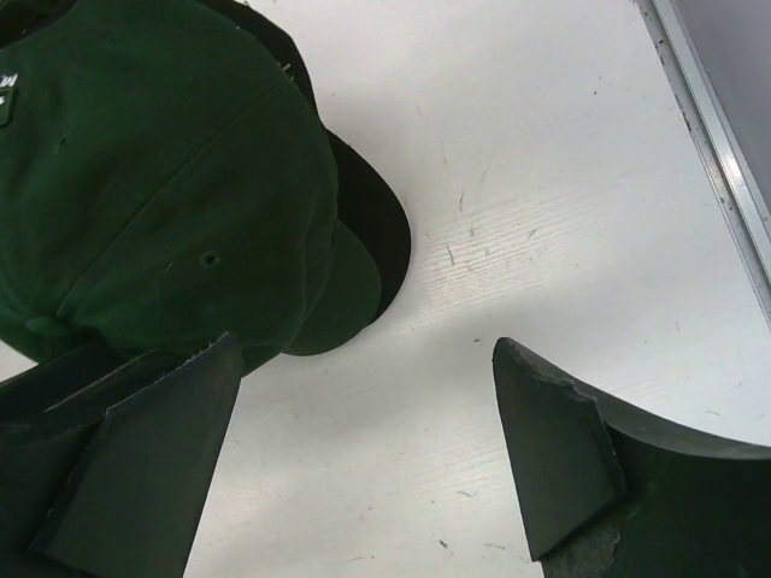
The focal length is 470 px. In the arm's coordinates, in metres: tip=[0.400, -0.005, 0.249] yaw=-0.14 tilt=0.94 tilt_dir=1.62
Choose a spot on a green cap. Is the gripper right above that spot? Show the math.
Green cap: pixel (170, 180)
Going straight down, the gripper lands at: (451, 325)
Gap right in the image ≈ -0.079 m
Gap up in the image ≈ 0.060 m
Image right, in the arm's axes = (cos(yaw), sin(yaw)) = (cos(-0.14), sin(-0.14)) = (0.990, -0.140)
Image up, in the arm's axes = (-sin(yaw), cos(yaw)) = (0.140, 0.990)
Move = gap right * image right + gap up * image up = -0.079 * (0.990, -0.140) + 0.060 * (0.140, 0.990) = (-0.070, 0.070) m
New position = tip + move = (0.400, -0.005) + (-0.070, 0.070) = (0.330, 0.065) m
Length of the move = sqrt((-0.070)^2 + 0.070^2) = 0.099 m
Lined up (within 0.02 m)? 0.099 >= 0.02, so no
